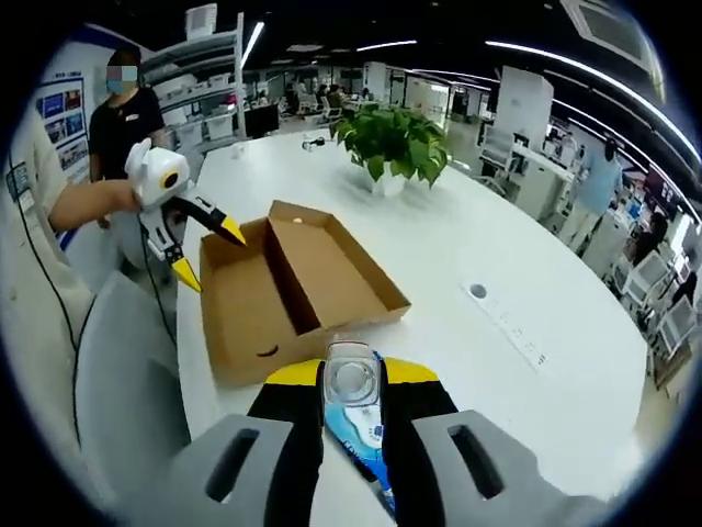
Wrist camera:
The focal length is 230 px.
depth of the long white table seen at (516, 253) = 55.0 cm
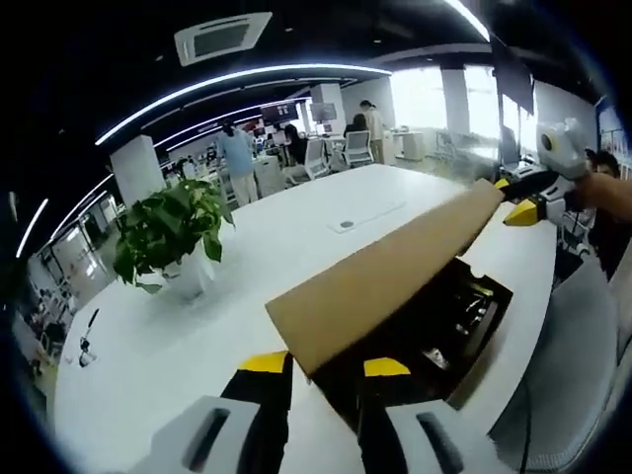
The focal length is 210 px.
depth of the brown cardboard shoe box lid seen at (384, 271) = 12.8 cm
